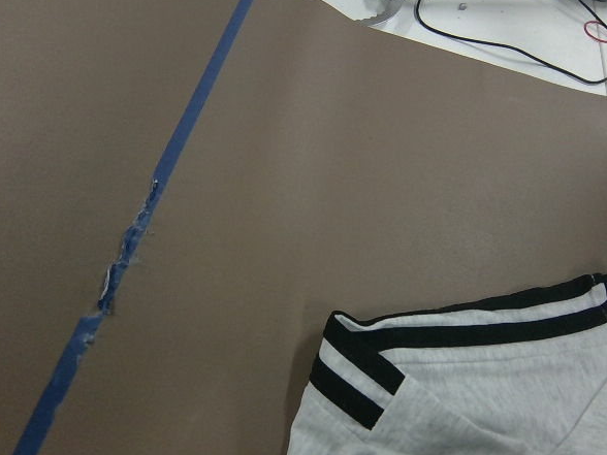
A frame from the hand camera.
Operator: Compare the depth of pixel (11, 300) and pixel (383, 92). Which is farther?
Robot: pixel (383, 92)
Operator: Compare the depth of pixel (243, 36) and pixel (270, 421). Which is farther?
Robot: pixel (243, 36)
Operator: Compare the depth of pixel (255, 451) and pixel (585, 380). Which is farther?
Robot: pixel (585, 380)
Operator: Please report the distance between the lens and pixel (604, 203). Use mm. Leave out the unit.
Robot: 338
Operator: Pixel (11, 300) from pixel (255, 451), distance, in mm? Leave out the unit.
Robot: 141
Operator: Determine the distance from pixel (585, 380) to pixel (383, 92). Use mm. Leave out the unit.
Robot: 231
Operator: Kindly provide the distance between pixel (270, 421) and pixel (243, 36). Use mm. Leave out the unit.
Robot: 272
